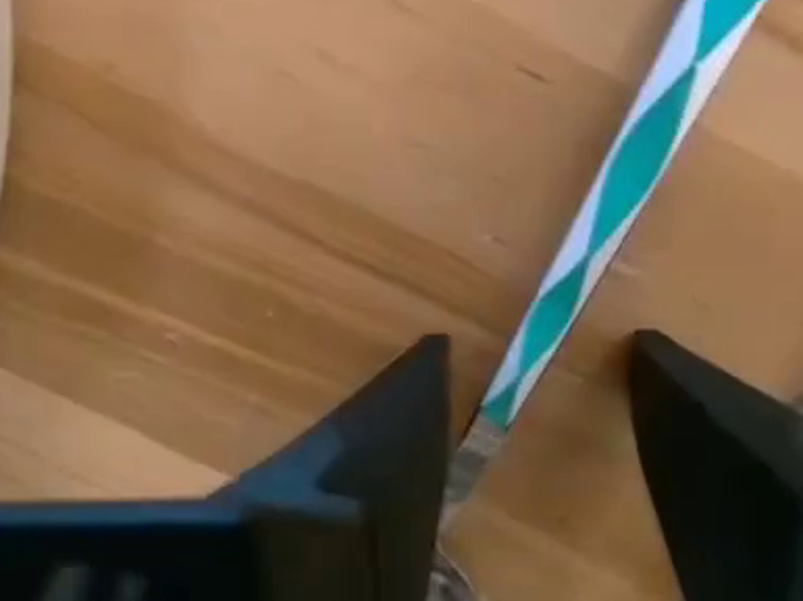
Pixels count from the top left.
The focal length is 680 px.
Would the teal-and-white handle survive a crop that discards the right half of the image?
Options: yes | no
no
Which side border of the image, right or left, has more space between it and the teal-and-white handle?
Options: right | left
left
